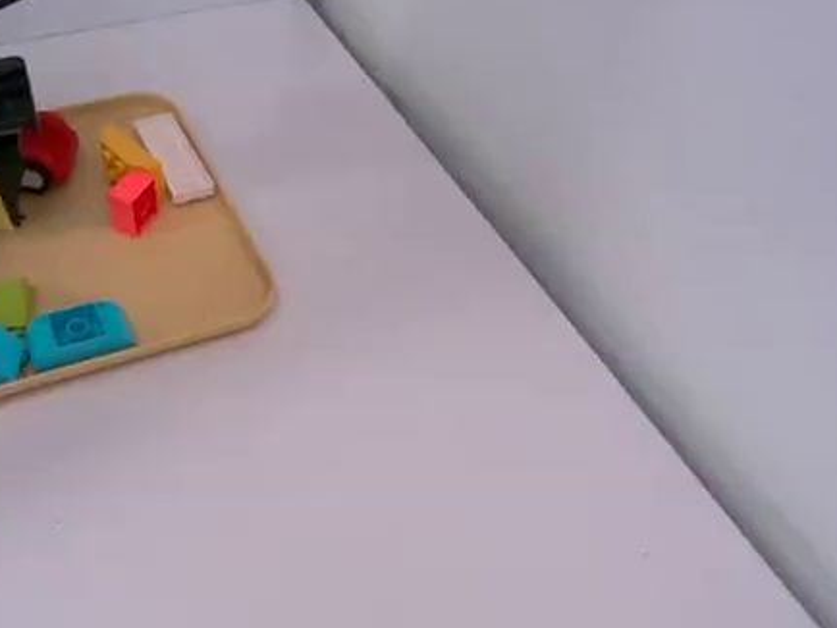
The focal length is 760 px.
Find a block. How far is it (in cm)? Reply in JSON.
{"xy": [81, 332], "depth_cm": 45.4}
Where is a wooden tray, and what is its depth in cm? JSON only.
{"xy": [191, 280], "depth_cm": 51.4}
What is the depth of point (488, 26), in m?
0.541
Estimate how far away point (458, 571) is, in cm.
40.5
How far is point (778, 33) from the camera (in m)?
0.353
